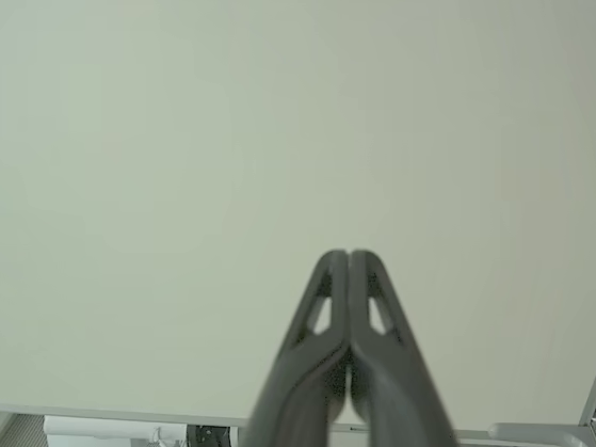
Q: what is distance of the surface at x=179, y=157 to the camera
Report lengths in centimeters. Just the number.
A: 75.8
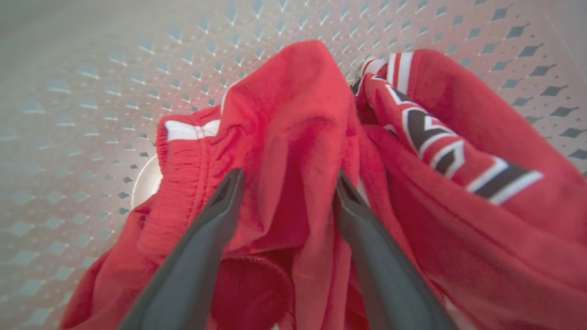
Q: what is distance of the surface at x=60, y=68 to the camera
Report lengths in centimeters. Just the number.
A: 8.0
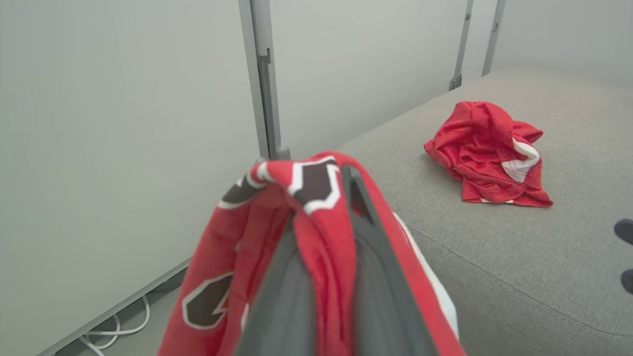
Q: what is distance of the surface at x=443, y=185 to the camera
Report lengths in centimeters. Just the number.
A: 48.6
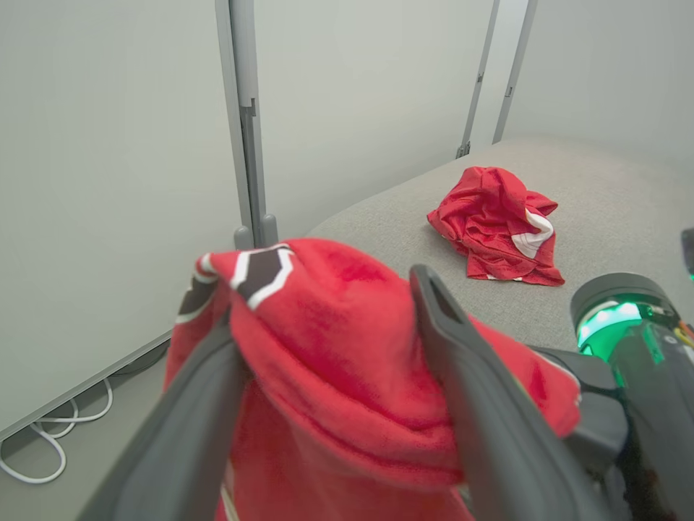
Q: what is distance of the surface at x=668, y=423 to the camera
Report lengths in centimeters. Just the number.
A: 9.5
